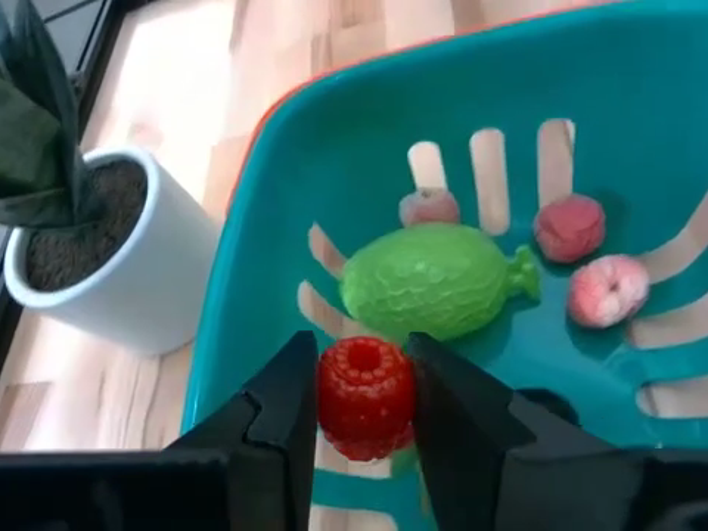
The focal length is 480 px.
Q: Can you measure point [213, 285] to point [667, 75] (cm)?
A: 16.7 centimetres.
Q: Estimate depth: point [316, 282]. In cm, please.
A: 21.0 centimetres.
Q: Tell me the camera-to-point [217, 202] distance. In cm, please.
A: 31.1 centimetres.
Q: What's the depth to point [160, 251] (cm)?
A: 22.1 centimetres.
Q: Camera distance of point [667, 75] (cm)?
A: 16.9 centimetres.
